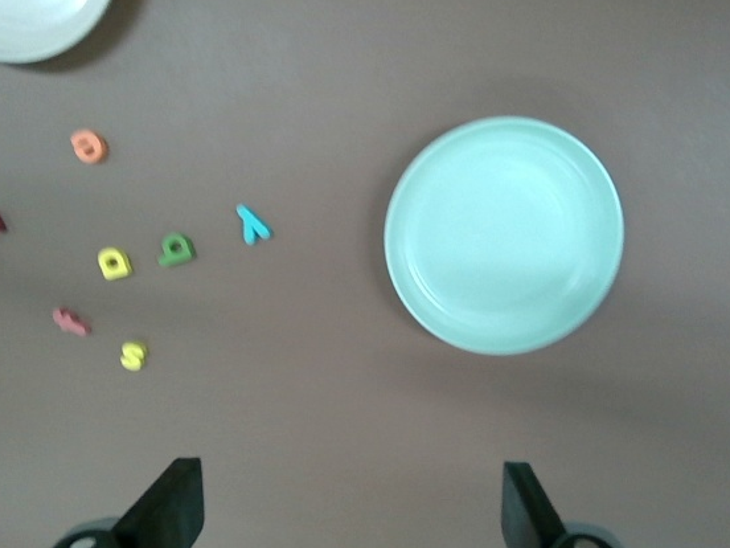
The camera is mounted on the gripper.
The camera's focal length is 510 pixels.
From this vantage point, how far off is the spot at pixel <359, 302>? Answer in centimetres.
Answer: 47.4
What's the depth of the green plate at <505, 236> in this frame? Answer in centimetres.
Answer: 44.2
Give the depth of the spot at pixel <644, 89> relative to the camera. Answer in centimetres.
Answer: 41.2
